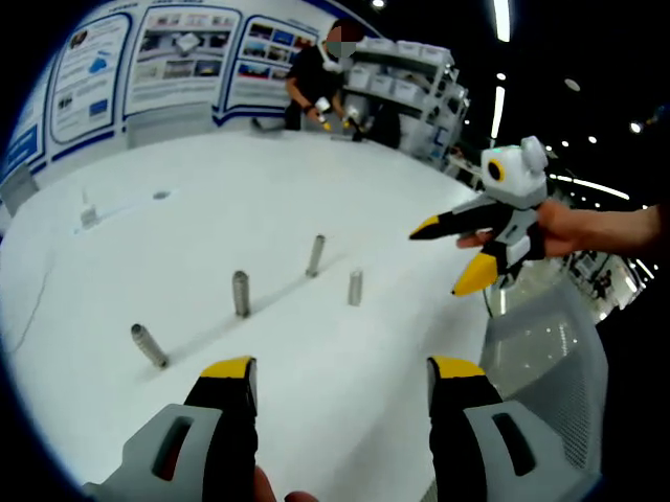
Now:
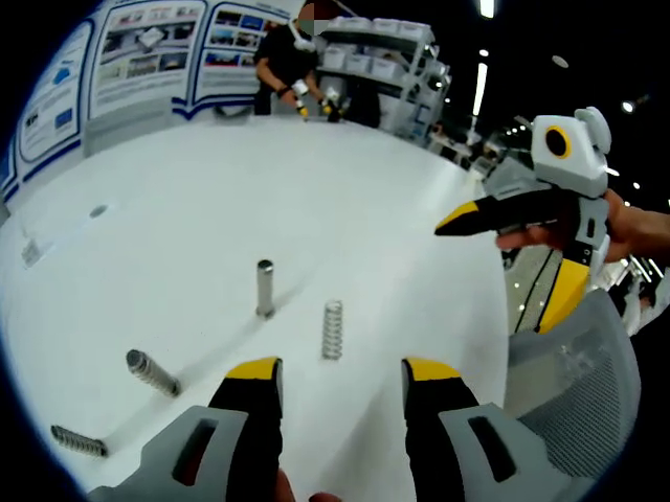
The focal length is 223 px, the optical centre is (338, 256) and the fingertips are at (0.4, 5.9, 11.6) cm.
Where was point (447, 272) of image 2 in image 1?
[445, 269]
